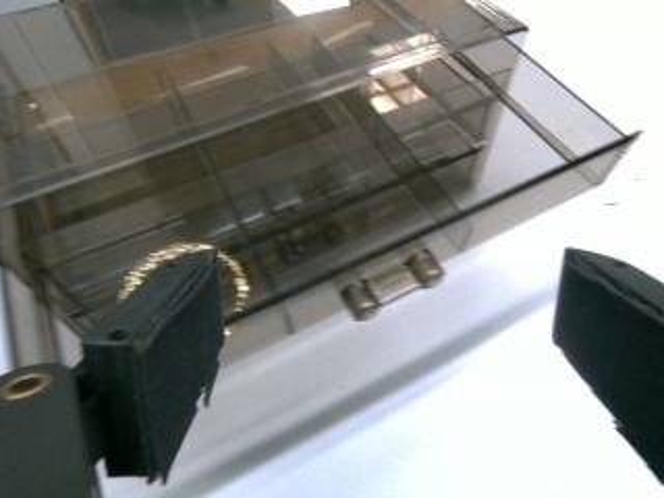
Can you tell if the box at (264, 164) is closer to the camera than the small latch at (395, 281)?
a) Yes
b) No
b)
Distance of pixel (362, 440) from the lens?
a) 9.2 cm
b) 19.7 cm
b)
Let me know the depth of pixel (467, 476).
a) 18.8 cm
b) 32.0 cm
a)
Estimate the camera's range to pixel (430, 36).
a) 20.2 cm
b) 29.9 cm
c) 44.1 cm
a)
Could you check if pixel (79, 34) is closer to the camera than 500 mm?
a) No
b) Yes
b)
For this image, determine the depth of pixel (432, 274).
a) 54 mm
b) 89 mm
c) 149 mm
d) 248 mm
c)
